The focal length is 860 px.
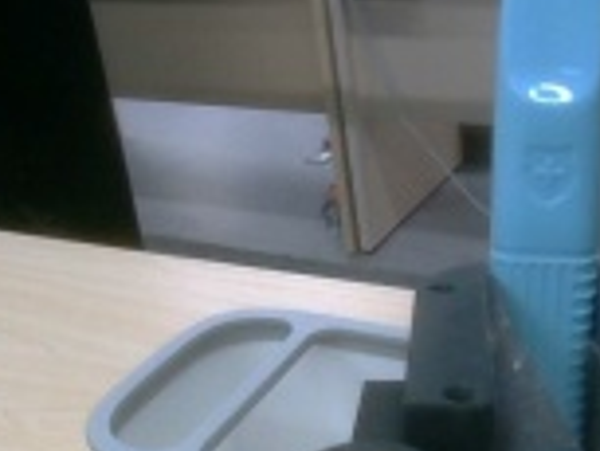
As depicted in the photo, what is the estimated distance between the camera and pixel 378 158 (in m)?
1.870

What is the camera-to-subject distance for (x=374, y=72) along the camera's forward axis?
1700mm

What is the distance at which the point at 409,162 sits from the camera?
196.3 cm

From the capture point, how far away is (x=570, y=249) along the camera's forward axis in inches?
3.50

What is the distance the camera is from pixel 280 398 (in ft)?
0.846

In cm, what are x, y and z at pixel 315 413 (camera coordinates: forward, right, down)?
(27.7, 0.6, 6.1)

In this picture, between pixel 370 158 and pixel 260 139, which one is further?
pixel 260 139

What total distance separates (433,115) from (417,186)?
1.201 ft

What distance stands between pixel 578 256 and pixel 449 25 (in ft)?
5.069

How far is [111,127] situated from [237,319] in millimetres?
1331

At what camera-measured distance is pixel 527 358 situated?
8.8cm

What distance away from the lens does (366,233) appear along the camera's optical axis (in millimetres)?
1909

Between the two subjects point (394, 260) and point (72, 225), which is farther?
point (394, 260)

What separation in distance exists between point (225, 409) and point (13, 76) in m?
1.395

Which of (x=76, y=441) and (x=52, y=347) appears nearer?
(x=76, y=441)

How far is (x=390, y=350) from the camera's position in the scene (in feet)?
0.852

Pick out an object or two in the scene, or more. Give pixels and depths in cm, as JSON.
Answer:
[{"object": "blue toothbrush", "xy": [547, 201], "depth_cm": 8.9}]

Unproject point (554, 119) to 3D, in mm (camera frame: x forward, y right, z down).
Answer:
(86, 26, -11)
